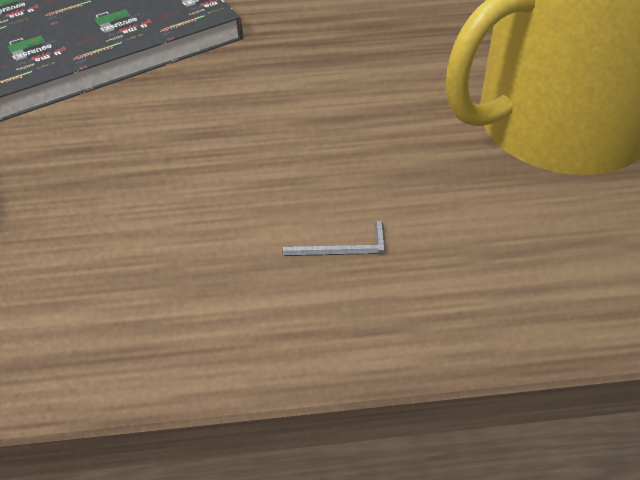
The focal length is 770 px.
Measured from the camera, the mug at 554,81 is 33.8 centimetres away.
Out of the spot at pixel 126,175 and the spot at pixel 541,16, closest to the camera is the spot at pixel 541,16.
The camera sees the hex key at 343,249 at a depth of 33.6 centimetres.
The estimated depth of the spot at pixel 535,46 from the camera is 33.4 centimetres.
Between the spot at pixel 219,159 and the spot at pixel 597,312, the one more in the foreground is the spot at pixel 597,312.
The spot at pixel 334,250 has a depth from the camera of 33.6 centimetres.
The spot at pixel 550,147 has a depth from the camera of 36.3 centimetres.
